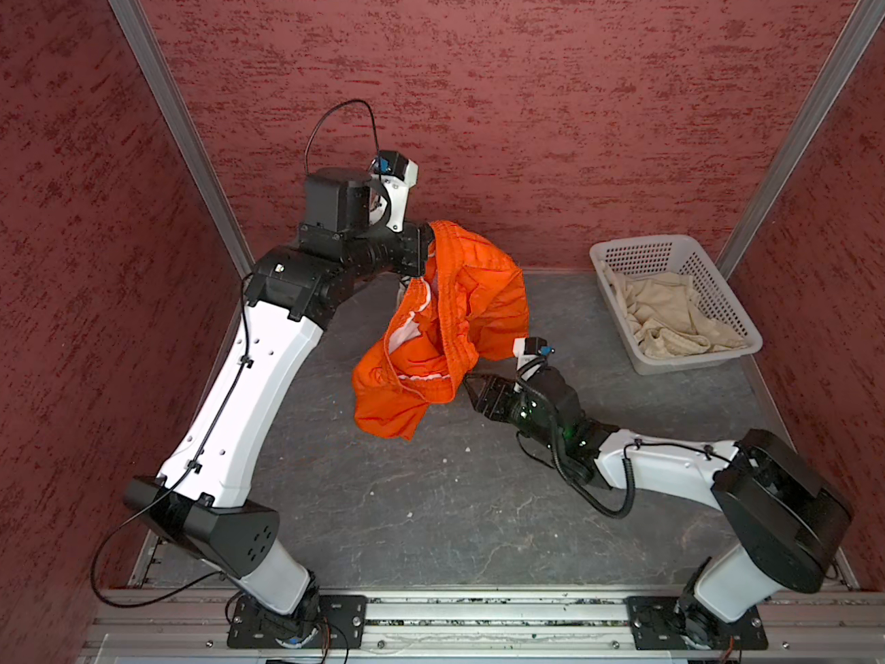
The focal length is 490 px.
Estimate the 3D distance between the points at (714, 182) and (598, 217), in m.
0.251
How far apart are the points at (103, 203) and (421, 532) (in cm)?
73.7
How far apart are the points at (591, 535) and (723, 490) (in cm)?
42.1
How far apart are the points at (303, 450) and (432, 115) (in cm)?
68.7
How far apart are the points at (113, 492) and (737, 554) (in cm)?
90.0
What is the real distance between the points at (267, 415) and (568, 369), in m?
0.727
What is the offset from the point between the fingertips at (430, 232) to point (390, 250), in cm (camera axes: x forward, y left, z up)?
-11.3, 4.0, -4.2
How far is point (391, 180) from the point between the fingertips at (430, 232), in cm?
12.8
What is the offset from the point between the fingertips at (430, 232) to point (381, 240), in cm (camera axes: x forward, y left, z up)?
-12.0, 4.9, -3.1
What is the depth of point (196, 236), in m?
1.045
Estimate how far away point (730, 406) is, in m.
1.008
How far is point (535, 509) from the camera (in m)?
0.869
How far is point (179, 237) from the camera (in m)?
0.980
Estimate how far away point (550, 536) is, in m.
0.841
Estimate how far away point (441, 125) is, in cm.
96.6
